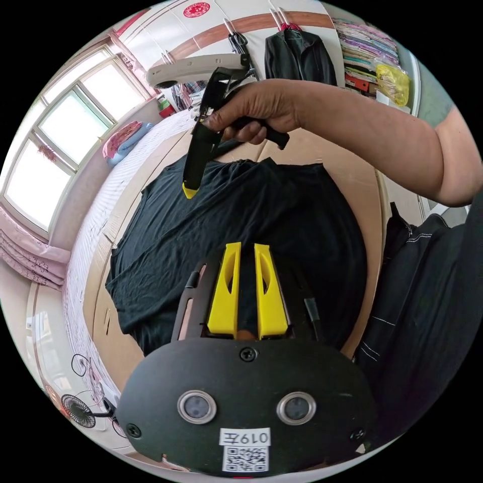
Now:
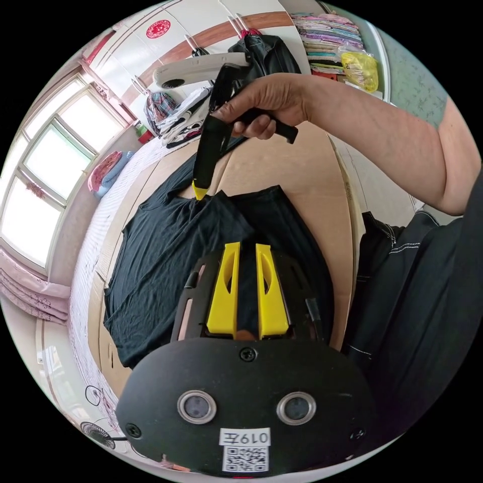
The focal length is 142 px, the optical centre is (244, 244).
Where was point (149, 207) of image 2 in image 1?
[177, 169]
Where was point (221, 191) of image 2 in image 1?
[269, 158]
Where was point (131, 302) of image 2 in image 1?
[145, 260]
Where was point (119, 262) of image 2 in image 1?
[135, 221]
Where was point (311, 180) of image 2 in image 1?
[348, 166]
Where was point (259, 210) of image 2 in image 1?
[304, 180]
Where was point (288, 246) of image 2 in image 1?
[330, 214]
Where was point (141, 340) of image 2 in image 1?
[151, 302]
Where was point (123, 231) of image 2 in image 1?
[142, 191]
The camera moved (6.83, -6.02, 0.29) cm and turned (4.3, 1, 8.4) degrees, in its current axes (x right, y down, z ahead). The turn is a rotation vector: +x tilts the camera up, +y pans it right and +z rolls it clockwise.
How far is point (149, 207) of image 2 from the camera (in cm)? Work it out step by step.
In image 1: (177, 169)
Lens distortion: too large to triangulate
Depth by eye: about 45.7 cm
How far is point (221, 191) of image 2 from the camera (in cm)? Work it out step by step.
In image 1: (269, 158)
Lens distortion: too large to triangulate
Depth by eye: about 28.1 cm
